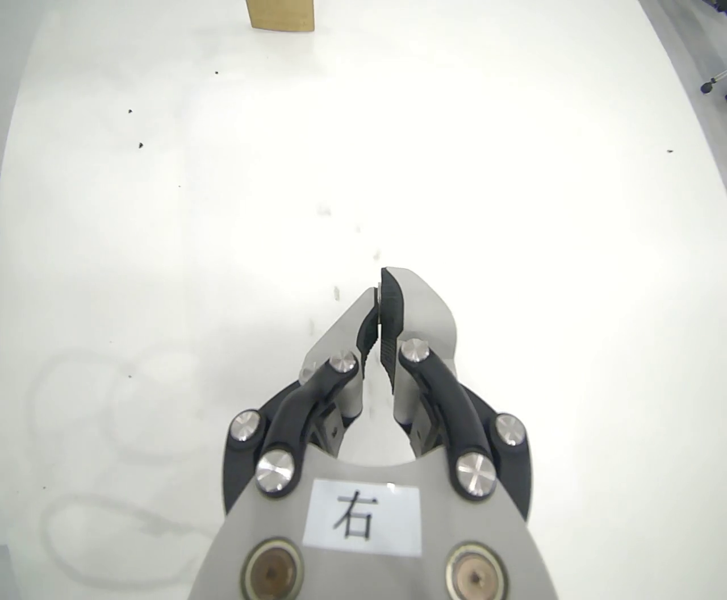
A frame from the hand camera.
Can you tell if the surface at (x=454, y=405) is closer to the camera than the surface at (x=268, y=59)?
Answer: Yes.
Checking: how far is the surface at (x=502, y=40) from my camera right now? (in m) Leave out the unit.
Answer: 0.211
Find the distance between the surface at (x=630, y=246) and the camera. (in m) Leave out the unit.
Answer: 0.188
